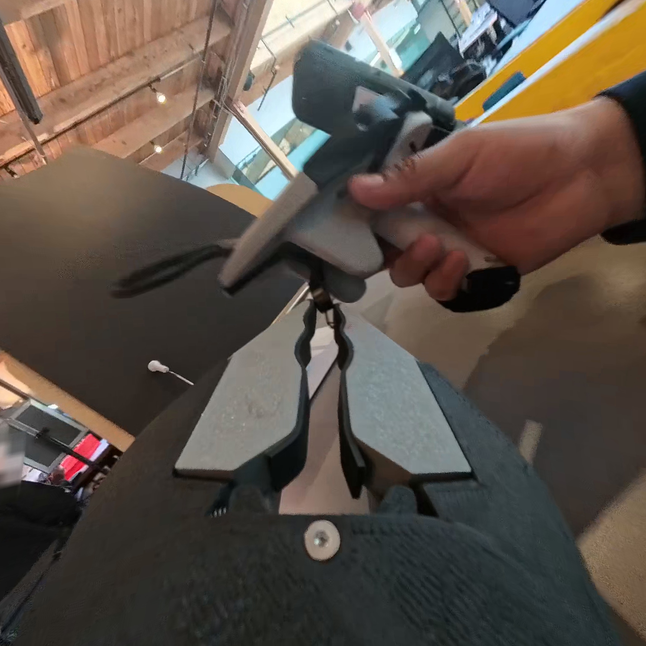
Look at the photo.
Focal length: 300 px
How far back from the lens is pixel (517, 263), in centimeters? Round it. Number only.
17
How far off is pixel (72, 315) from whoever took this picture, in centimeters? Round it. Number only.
30
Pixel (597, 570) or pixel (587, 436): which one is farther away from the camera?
pixel (587, 436)
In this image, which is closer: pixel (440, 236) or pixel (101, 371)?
pixel (440, 236)
